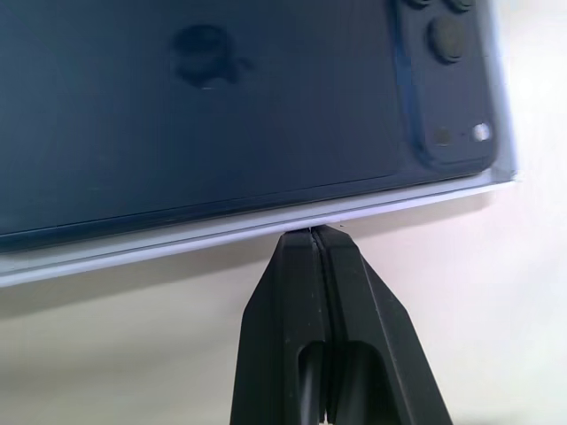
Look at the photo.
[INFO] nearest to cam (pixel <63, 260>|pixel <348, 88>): pixel <63, 260>
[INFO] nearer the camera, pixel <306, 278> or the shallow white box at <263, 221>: pixel <306, 278>
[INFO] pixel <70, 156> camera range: 7.9 cm
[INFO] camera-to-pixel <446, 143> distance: 11.8 cm
